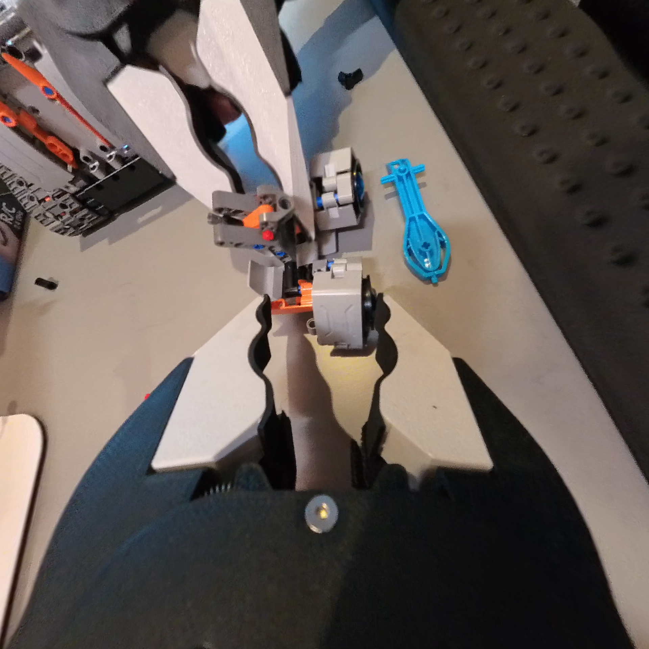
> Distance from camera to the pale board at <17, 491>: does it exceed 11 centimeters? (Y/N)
Y
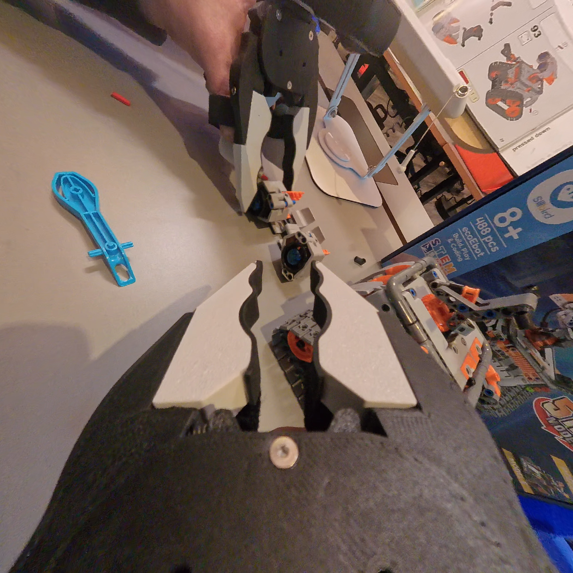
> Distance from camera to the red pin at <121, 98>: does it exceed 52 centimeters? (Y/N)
N
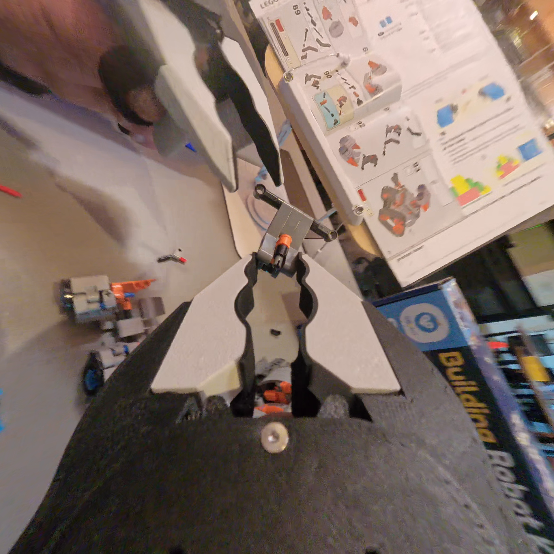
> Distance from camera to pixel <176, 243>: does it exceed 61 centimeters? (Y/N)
N
